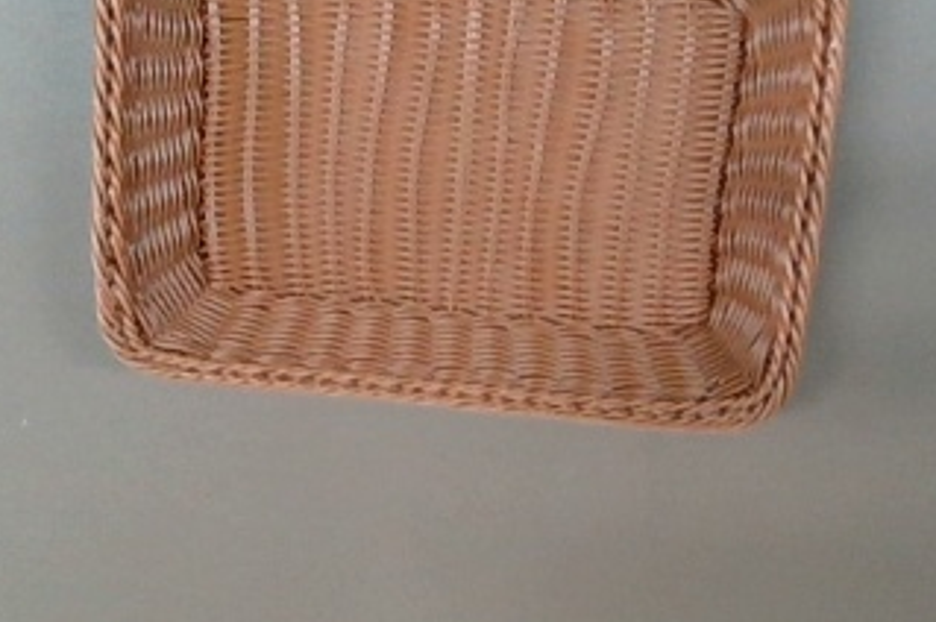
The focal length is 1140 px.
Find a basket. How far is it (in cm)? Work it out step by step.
Location: (453, 142)
Endpoints: (95, 107), (825, 179)
Apparent size = sqrt((825 - 95)**2 + (179 - 107)**2) = 734 px
Real size ~ 34.3 cm
Distance = focal length * real size / apparent size = 1140 * 34.3 / 734 = 53.3 cm
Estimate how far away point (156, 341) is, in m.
0.56
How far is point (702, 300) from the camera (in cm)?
60.5
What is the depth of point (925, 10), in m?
0.58
